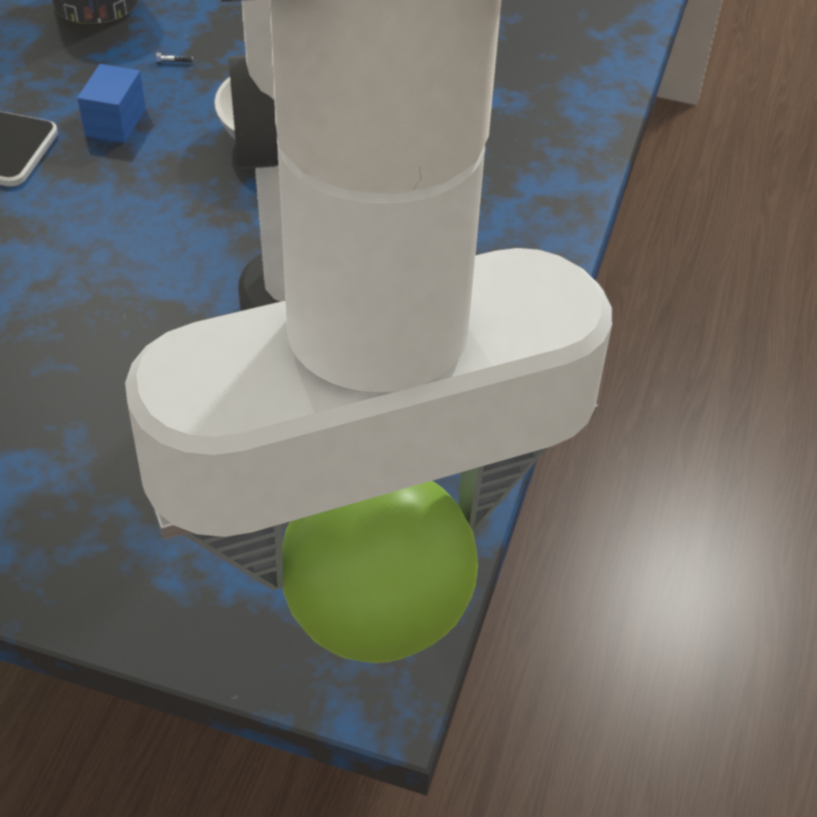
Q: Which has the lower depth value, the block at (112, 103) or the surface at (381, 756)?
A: the surface at (381, 756)
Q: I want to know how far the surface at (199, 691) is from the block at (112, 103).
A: 48.6 centimetres
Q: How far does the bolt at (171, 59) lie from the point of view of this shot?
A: 106.7 centimetres
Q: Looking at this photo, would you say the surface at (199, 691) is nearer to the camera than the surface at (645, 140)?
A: yes
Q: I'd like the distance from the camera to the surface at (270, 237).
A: 80.5 centimetres
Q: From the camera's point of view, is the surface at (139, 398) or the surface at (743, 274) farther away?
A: the surface at (743, 274)
